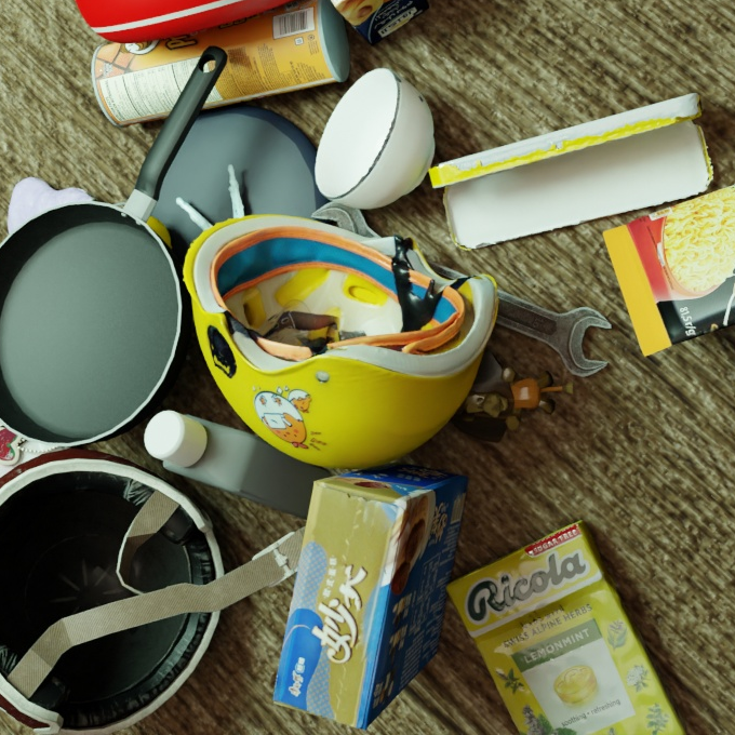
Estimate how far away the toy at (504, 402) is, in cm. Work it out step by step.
Edge pixels: (486, 350), (571, 393)
Actual size: about 7.5 cm
Apparent size = sqrt((571 - 486)^2 + (393 - 350)^2) = 95 px
Focal length: about 990 px
Distance from the camera = focal length * actual size / apparent size = 990 * 7.5 / 95 = 78.2 cm
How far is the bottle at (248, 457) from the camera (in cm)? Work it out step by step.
Edge pixels: (145, 429), (311, 489)
Actual size: about 14.0 cm
Apparent size = sqrt((311 - 145)^2 + (489 - 429)^2) = 177 px
Distance from the camera = focal length * actual size / apparent size = 990 * 14.0 / 177 = 78.3 cm
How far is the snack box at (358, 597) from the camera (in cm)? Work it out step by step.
Edge pixels: (395, 465), (346, 725)
Actual size: about 19.8 cm
Apparent size = sqrt((395 - 346)^2 + (725 - 465)^2) = 265 px
Distance from the camera = focal length * actual size / apparent size = 990 * 19.8 / 265 = 74.0 cm
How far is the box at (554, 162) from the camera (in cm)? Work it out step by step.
Edge pixels: (445, 212), (704, 141)
Actual size: about 20.9 cm
Apparent size = sqrt((704 - 445)^2 + (212 - 141)^2) = 269 px
Distance from the camera = focal length * actual size / apparent size = 990 * 20.9 / 269 = 76.9 cm
